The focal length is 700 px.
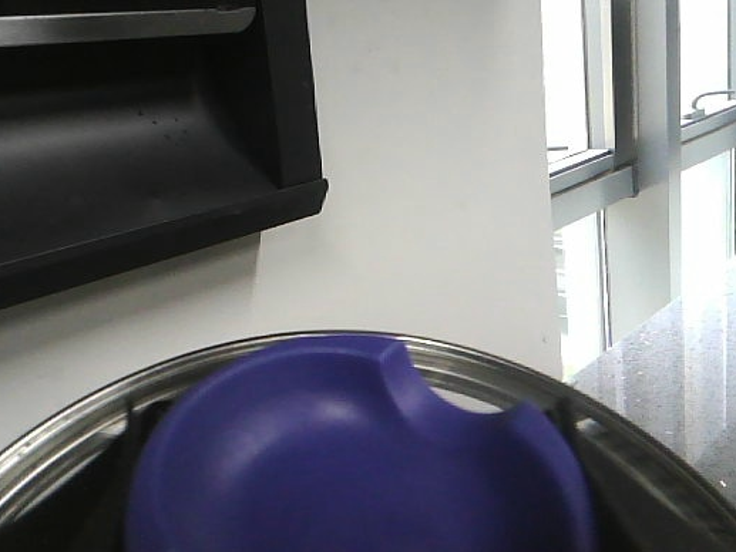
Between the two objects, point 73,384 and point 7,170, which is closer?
point 7,170

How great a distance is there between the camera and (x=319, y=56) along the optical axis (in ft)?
1.646

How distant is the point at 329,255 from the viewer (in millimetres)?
540

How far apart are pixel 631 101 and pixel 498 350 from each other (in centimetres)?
101.1

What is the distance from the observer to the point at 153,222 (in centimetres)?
37.0

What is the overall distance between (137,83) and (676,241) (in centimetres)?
142.2

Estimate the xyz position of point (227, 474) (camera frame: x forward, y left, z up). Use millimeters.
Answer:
(87, 17, -25)

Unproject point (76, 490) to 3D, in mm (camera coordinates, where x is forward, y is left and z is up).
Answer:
(80, 33, -24)

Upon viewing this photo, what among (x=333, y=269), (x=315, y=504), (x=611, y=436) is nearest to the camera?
(x=315, y=504)

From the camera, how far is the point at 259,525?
8.4 centimetres

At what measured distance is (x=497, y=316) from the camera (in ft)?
2.318

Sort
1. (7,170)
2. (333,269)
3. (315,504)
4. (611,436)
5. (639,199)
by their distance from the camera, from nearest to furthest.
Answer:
(315,504) → (611,436) → (7,170) → (333,269) → (639,199)

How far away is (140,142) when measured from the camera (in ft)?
1.257

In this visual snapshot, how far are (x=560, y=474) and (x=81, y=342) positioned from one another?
38.4cm

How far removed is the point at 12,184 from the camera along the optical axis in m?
0.336

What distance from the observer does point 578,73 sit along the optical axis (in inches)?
59.43

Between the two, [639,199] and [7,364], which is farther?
[639,199]

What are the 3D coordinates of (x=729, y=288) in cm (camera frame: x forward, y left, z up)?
(100.7, -51.3, -1.7)

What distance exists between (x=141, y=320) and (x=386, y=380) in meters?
0.373

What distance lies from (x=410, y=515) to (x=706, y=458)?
0.651m

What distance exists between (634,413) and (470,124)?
13.65 inches

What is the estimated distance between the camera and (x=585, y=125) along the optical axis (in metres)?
1.552

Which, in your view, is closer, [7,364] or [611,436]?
[611,436]
